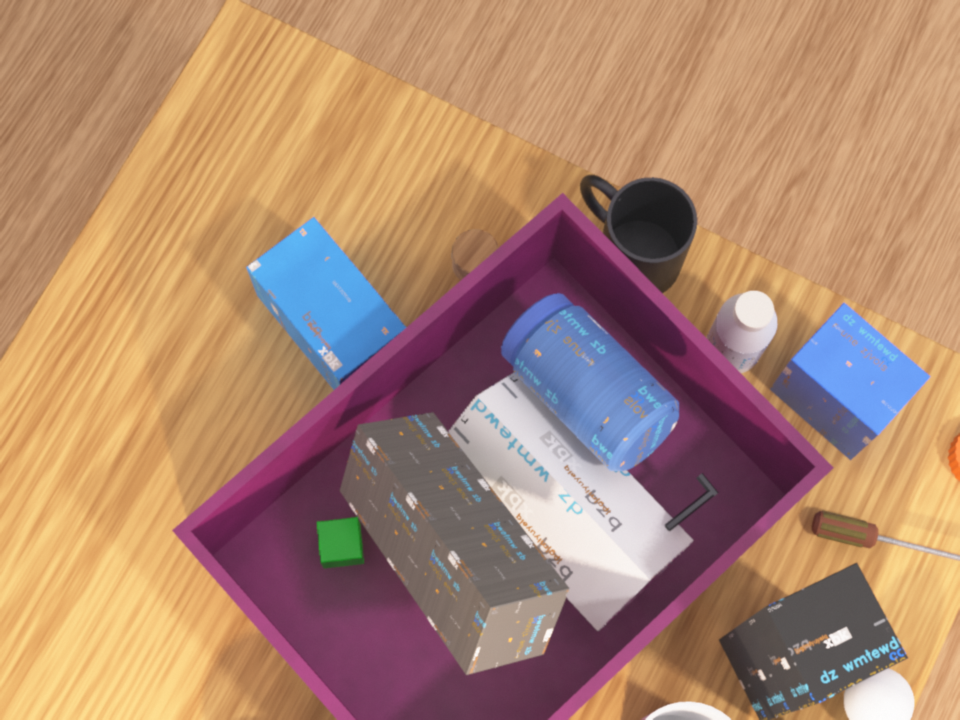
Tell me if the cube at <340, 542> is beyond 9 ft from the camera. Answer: no
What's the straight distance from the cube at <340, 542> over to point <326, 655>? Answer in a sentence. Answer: Point <326, 655> lies at a distance from the cube at <340, 542> of about 0.3 ft.
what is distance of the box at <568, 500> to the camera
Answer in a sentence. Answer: Along the camera's viewing axis, the box at <568, 500> is 4.2 ft out.
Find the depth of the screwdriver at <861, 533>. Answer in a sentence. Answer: Judging by eye, the screwdriver at <861, 533> is 4.4 ft from the camera.
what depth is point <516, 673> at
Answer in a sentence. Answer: The depth of point <516, 673> is 4.4 ft.
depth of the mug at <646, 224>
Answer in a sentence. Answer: Measured from the camera, the mug at <646, 224> is 4.7 ft away.
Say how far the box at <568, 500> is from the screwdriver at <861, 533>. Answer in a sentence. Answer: Going straight from the box at <568, 500> to the screwdriver at <861, 533> covers 0.8 ft.
